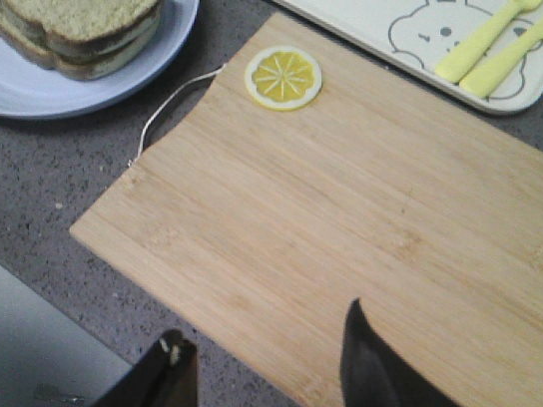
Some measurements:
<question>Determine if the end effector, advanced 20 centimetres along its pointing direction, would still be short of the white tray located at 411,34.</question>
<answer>Yes.</answer>
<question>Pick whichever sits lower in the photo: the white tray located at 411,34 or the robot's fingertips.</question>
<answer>In the photo, the robot's fingertips appear lower than the white tray located at 411,34.</answer>
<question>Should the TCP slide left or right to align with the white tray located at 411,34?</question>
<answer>Easy: right.</answer>
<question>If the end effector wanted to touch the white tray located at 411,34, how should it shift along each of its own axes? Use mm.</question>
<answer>You'd move 122 millimetres right, 77 millimetres up and 338 millimetres forward.</answer>
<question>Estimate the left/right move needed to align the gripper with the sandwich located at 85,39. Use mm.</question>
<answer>About 124 millimetres left.</answer>
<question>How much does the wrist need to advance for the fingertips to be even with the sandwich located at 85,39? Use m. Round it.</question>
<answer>That'd be 0.27 metres.</answer>
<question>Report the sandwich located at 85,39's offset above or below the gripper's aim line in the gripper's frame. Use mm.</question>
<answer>The gripper's vertical error to the sandwich located at 85,39, expressed in its own frame, is 73 millimetres up.</answer>
